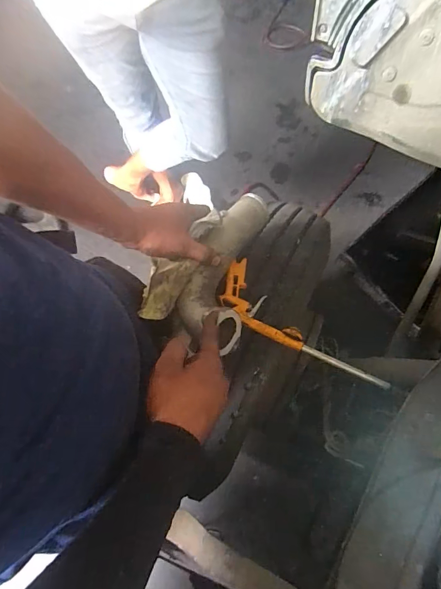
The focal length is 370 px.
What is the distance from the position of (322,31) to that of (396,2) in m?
0.106

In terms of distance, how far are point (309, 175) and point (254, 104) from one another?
41.5 centimetres

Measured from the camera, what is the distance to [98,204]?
0.477 m

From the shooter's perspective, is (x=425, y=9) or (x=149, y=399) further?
(x=425, y=9)

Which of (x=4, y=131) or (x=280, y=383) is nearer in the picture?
(x=4, y=131)

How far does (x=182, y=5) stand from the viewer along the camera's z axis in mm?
797

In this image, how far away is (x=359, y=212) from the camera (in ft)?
4.922

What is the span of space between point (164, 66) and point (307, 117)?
88.5cm

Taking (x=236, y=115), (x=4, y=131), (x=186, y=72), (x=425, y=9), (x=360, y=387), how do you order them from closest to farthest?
(x=4, y=131)
(x=425, y=9)
(x=360, y=387)
(x=186, y=72)
(x=236, y=115)

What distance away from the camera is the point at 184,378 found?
0.394 m

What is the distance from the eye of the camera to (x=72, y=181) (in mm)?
444

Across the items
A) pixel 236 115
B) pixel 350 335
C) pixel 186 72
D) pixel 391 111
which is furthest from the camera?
pixel 236 115

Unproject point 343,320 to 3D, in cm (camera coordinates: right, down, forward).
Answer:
(46.4, 10.6, 136.8)

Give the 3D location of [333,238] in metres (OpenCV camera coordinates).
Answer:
(0.448, -0.208, 1.475)

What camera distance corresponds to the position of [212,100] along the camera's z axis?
0.953 meters

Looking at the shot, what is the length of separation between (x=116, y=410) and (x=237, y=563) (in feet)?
0.903

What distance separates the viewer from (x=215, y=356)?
1.398ft

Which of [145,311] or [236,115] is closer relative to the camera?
[145,311]

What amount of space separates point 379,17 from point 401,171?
1.013 metres

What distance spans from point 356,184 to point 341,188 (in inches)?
2.34

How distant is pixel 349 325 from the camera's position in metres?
1.356

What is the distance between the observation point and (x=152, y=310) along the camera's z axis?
54.7 cm

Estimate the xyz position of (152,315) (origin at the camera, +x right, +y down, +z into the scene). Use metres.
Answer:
(-0.096, 0.034, 0.546)
